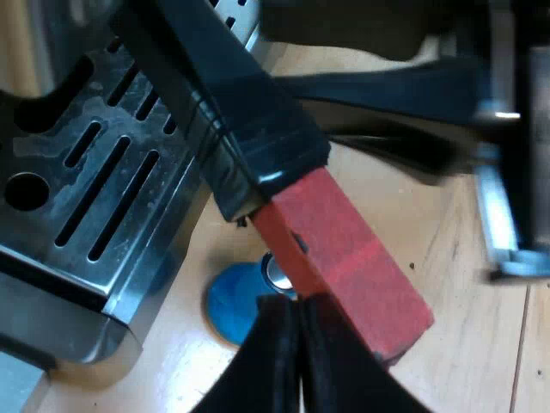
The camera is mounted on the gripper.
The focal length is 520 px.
how far the wooden table at (447, 259) from the handle at (250, 120)
Answer in inches. Digits only.
10.9
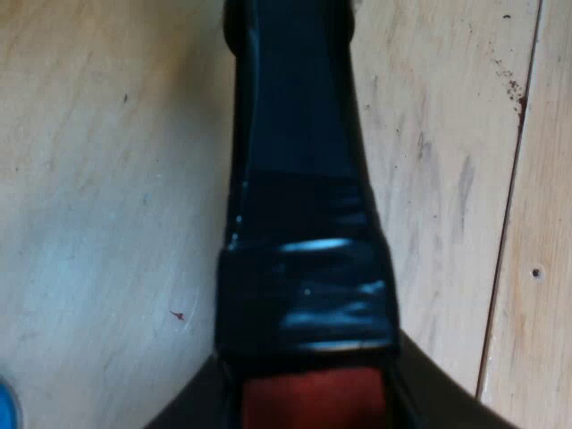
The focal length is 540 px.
how far the point at (12, 122) from the handle at (304, 179)
Answer in inches. Digits only.
7.6
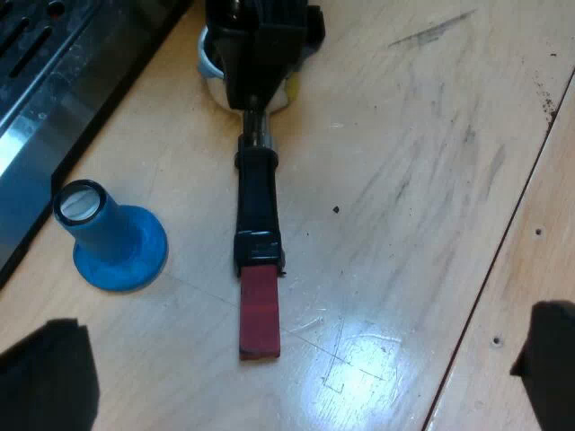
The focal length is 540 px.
how far the holder at (258, 206) from the tabletop at (404, 180)
Answer in inches. Digits only.
3.7
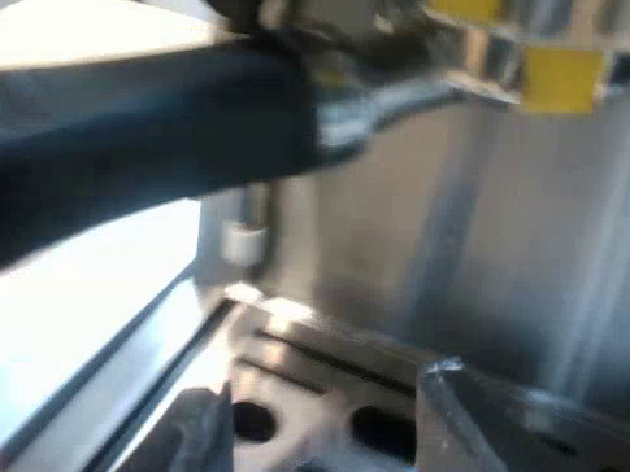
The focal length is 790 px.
how far the espresso machine at (561, 263) from the point at (512, 359)
Answer in inches. Digits only.
1.6
